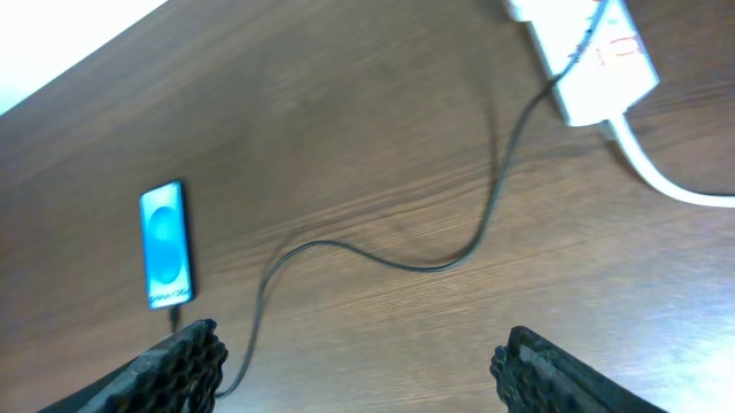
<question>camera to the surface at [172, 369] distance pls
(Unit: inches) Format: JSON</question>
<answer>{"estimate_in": 2.9}</answer>
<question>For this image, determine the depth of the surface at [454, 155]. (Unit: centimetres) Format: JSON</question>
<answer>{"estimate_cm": 37.1}</answer>
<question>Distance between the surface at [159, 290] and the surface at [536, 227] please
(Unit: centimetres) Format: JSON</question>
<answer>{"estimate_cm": 45.6}</answer>
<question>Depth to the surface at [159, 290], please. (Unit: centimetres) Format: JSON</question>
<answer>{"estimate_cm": 48.1}</answer>
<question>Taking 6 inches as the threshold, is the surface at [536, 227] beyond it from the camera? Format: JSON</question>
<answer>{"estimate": true}</answer>
